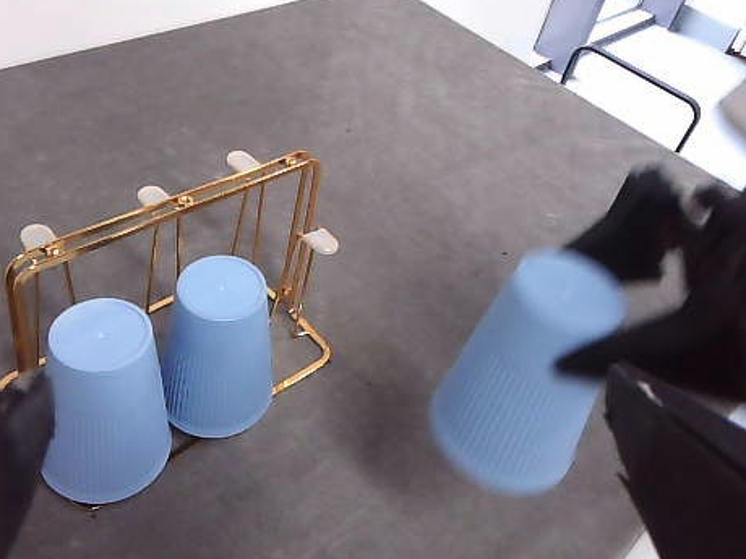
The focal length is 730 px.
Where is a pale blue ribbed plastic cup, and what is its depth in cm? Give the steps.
Pixel: (508, 415)
Endpoints: (477, 480), (588, 258)
Size in pixels = √((588 − 477)² + (480 − 258)²) = 248 px
Physical size ≈ 14.4 cm
Distance from the camera = focal length × physical size ÷ size in pixels = 730 × 14.4 ÷ 248 = 42.4 cm
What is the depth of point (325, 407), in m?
0.589
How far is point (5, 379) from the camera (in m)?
0.555
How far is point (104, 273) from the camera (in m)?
0.655
